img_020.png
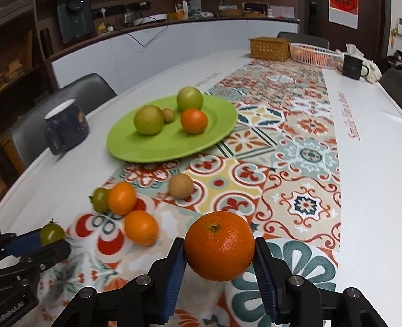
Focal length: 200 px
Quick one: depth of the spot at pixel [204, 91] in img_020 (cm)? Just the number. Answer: 47.0
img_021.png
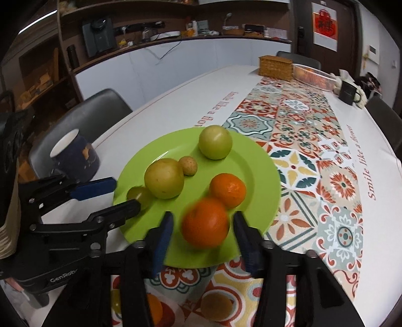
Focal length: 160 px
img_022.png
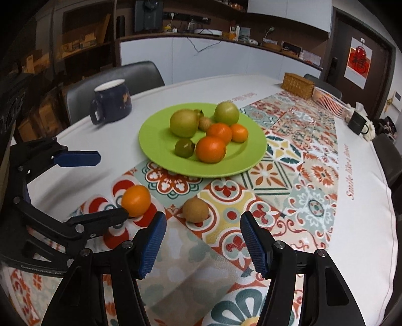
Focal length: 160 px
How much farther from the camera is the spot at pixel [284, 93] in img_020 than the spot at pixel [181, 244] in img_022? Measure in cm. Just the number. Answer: 27.7
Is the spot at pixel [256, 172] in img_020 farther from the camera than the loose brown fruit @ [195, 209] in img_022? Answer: yep
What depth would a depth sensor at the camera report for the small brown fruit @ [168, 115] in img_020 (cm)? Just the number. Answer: 33.5
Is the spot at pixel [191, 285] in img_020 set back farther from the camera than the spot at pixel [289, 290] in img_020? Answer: yep
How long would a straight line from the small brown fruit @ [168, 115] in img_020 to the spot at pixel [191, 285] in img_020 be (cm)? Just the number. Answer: 26.9
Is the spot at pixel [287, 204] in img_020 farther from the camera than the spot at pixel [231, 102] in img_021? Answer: nope
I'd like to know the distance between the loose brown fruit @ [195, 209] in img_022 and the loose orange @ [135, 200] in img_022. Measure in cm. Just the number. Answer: 6.2
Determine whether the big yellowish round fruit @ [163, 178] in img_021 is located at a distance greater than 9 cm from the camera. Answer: yep
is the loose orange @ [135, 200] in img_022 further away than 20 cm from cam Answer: nope
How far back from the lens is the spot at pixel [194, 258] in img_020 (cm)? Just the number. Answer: 9.8
